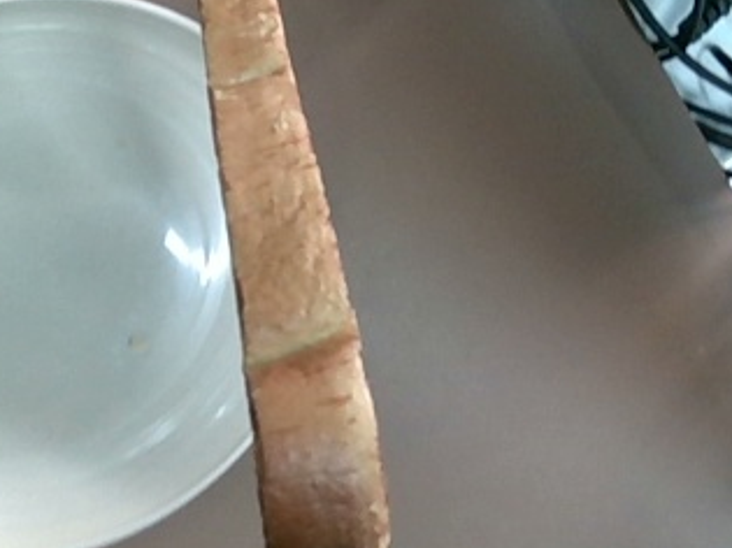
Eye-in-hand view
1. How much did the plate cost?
Can't tell from the photo.
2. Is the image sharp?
No, it's rather soft and blurry.
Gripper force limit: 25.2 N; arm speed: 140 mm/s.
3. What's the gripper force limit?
The gripper force limit is 25.2 N.
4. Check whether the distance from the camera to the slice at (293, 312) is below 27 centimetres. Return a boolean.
true
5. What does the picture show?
A long, browned piece of what looks like bread, seen edge-on, beside a glossy white plate on a brownish-grey surface, with dark cables at the top right.
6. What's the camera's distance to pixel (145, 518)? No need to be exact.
35 centimetres
